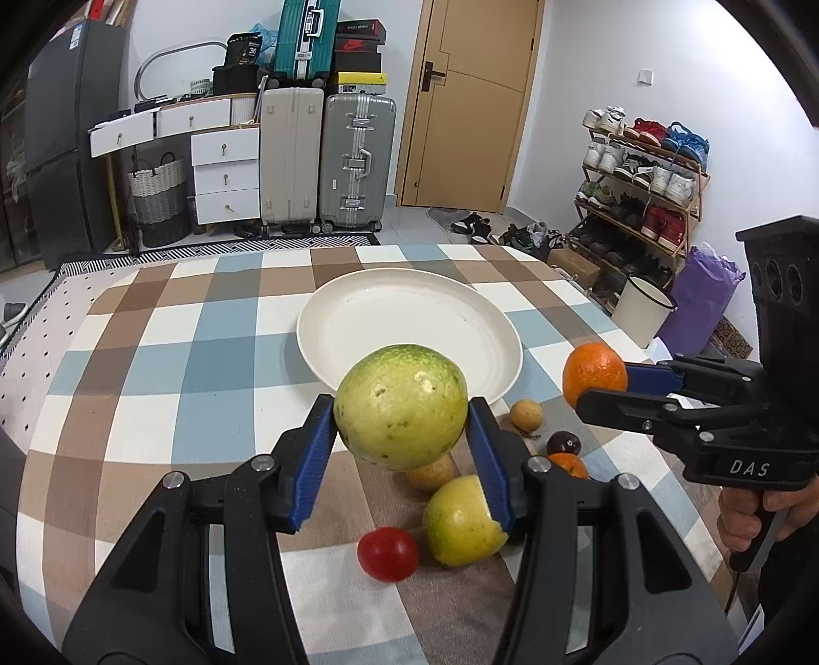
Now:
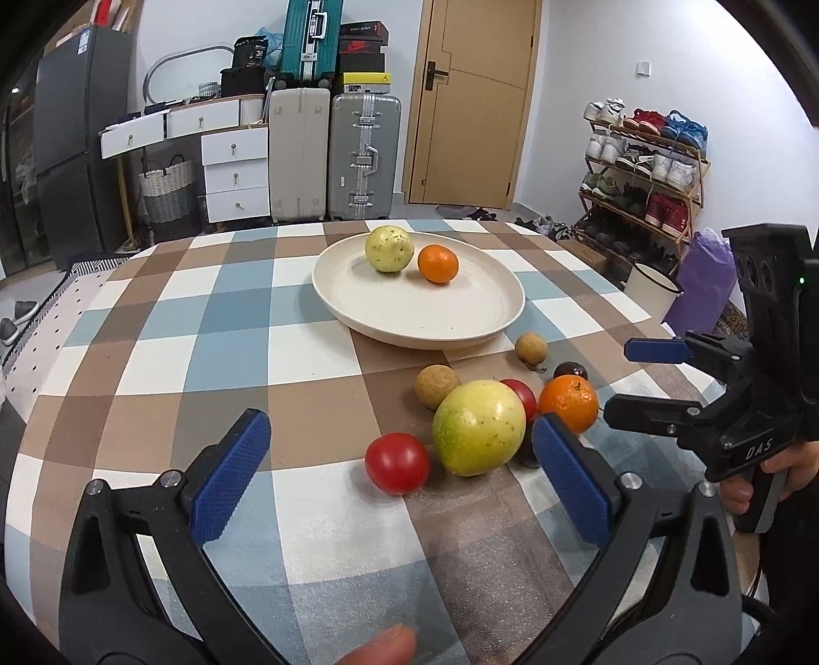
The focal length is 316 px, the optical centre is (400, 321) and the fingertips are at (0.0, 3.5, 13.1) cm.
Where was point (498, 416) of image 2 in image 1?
[487, 523]
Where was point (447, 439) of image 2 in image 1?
[437, 540]
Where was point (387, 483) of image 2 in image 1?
[378, 573]
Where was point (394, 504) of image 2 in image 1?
[385, 588]
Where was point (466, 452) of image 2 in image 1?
[455, 552]
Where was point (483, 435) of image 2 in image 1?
[472, 539]
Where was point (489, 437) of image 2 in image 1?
[478, 541]
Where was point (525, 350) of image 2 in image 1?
[520, 420]
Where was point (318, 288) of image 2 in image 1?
[301, 345]
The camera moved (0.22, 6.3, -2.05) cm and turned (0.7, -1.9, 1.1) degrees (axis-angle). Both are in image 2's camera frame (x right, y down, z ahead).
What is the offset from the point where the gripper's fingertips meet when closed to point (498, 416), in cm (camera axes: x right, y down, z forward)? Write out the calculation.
In image 1: (487, 523)
Lens distortion: too large to triangulate
Depth ≈ 17.0 cm
Right of the camera ≈ 5.6 cm
Down from the camera ≈ 5.5 cm
Offset = (right, down, depth) − fingertips = (5.6, 5.5, 17.0) − (0.0, 3.5, 13.1) = (5.6, 2.0, 3.9) cm
Is that point where the fingertips would close? no
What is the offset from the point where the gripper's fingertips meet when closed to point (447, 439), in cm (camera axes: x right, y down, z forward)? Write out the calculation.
In image 1: (437, 540)
Lens distortion: too large to triangulate
Depth ≈ 17.4 cm
Right of the camera ≈ 2.8 cm
Down from the camera ≈ 6.9 cm
Offset = (right, down, depth) − fingertips = (2.8, 6.9, 17.4) − (0.0, 3.5, 13.1) = (2.8, 3.4, 4.3) cm
Is that point where the fingertips would close? no
